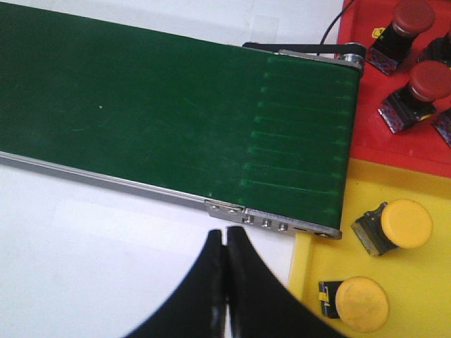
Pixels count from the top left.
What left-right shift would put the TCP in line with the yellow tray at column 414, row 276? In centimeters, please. Something like 17.4 cm right.
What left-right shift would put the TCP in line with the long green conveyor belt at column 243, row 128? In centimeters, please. Something like 1.3 cm right.
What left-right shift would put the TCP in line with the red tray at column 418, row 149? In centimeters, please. Something like 19.8 cm right.
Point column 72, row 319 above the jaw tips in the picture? No.
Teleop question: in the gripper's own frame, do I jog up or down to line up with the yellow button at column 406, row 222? It's down.
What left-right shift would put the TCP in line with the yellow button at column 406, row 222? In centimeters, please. Something like 13.7 cm right.
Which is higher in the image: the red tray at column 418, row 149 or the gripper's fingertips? In the image, the red tray at column 418, row 149 appears higher than the gripper's fingertips.
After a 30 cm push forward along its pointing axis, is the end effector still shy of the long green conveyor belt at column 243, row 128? no
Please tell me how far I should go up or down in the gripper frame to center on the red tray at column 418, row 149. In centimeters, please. It's 4.5 cm down.
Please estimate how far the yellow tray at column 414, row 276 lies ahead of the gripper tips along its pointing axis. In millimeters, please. Roughly 171 mm.
